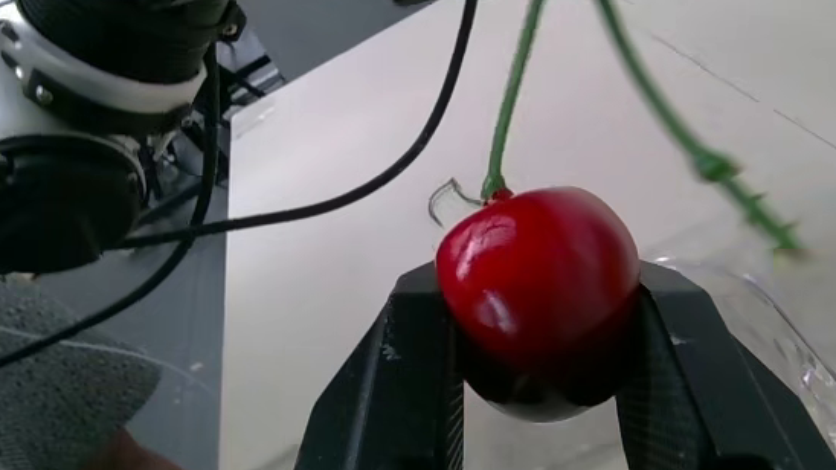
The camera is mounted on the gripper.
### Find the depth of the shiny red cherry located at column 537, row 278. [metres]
0.07 metres.

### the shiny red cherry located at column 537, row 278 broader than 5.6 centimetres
No.

